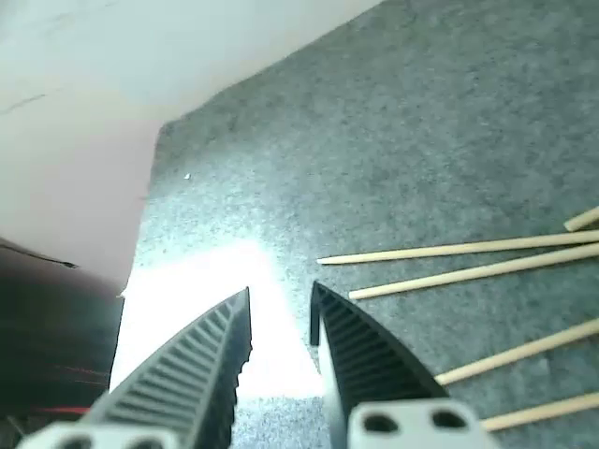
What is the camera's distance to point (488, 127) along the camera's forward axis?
30.8 centimetres

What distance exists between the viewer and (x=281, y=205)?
401 mm

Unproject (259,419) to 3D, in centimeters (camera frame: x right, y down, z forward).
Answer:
(-2.8, 14.8, 32.2)

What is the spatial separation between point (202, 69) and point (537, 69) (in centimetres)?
40.6

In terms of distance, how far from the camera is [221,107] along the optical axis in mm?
553

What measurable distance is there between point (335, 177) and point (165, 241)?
237 mm

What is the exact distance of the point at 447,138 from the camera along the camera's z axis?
325 millimetres

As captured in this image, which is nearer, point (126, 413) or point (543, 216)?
point (126, 413)

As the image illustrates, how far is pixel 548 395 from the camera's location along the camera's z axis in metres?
0.22

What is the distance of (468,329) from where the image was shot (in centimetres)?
26.2

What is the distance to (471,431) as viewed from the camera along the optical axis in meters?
0.07

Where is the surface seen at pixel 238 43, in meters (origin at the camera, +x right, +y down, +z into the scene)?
(-0.072, -0.225, 0.526)

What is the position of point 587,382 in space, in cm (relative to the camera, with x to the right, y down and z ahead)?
(15.0, 8.1, 21.8)

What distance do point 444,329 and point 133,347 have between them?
33.6 centimetres

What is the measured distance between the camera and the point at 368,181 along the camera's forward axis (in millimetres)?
353

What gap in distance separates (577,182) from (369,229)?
140 millimetres

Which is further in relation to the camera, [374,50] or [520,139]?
[374,50]

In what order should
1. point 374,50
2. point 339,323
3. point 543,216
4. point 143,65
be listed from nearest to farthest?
point 339,323 < point 543,216 < point 374,50 < point 143,65

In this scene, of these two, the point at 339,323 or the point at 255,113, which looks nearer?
the point at 339,323

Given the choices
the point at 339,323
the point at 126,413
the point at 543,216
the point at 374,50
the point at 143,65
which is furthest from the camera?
the point at 143,65

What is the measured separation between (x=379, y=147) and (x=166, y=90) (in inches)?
14.73

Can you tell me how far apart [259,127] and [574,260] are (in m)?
0.33

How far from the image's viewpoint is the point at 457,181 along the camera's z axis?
12.07 inches
